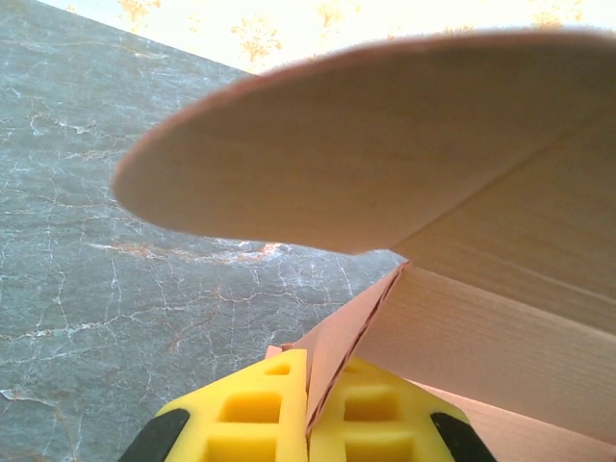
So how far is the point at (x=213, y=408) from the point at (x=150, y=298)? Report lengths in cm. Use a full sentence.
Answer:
The distance separating the point at (x=213, y=408) and the point at (x=150, y=298) is roughly 13.3cm.
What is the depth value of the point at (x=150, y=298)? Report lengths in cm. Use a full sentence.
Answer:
Looking through the camera, the point at (x=150, y=298) is about 18.4cm away.
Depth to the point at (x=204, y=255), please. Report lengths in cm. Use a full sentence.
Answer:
Relative to the camera, the point at (x=204, y=255) sits at a depth of 21.6cm.
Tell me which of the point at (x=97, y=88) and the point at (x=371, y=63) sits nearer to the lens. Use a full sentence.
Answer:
Comparing the point at (x=97, y=88) and the point at (x=371, y=63), the smaller distance from the camera belongs to the point at (x=371, y=63).
